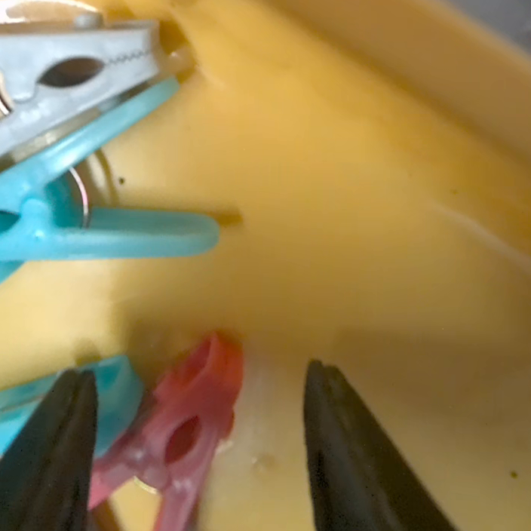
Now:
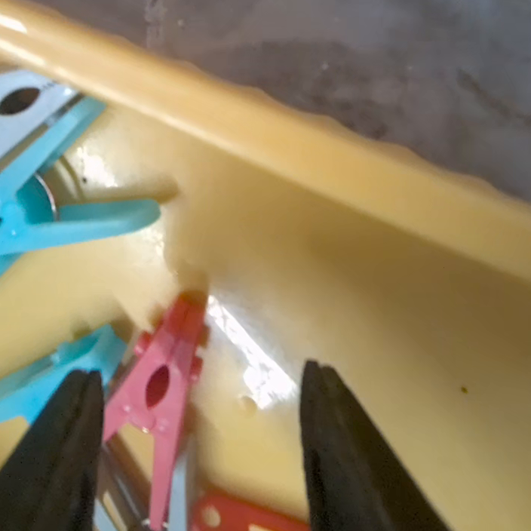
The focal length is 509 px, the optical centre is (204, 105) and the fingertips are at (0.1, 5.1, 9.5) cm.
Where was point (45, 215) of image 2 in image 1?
[74, 219]
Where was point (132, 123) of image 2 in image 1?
[197, 122]
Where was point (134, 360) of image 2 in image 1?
[159, 404]
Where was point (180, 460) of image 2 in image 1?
out of view
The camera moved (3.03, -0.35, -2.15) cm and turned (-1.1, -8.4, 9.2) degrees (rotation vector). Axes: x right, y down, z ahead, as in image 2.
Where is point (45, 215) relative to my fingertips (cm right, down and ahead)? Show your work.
In image 1: (74, 219)
Lens distortion: small
Without the rotation = (74, 219) rotated by (1.1, 8.4, -9.2) degrees = (170, 219)
Shift in x = 170 - 45 = 125 px
Pixels from centre = 170 - 204 = -34 px
Depth = (focal length * move right - pixels from centre * move ahead) / shift = (509 * 3.03 - (-34) * (-2.15)) / 125 = (1542.27 - 73.1) / 125 = 1469.17 / 125 = 11.8 cm
Right of the camera: about -3.7 cm
Down from the camera: about 2.4 cm
Offset = (right, down, depth) - fingertips = (-3.7, 2.4, 11.8) - (0.1, 5.1, 9.5) = (-3.8, -2.7, 2.3) cm
Would closing now pinch that exact spot? no
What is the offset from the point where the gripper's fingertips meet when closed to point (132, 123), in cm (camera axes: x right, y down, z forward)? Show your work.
In image 1: (197, 122)
Lens distortion: small
Without the rotation = (197, 122) rotated by (1.1, 8.4, -9.2) degrees = (274, 107)
Shift in x = 274 - 132 = 142 px
Pixels from centre = 274 - 204 = 70 px
Depth = (focal length * move right - pixels from centre * move ahead) / shift = (509 * 3.03 - 70 * (-2.15)) / 142 = (1542.27 - (-150.5)) / 142 = 1692.77 / 142 = 11.9 cm
Right of the camera = (x - centre x) * depth / focal length = (132 - 204) * 11.9 / 509 = -1.7 cm
Down from the camera = (y - centre y) * depth / focal length = (123 - 105) * 11.9 / 509 = 0.4 cm
Offset = (right, down, depth) - fingertips = (-1.7, 0.4, 11.9) - (0.1, 5.1, 9.5) = (-1.8, -4.7, 2.4) cm
Would closing now pinch that exact spot? no
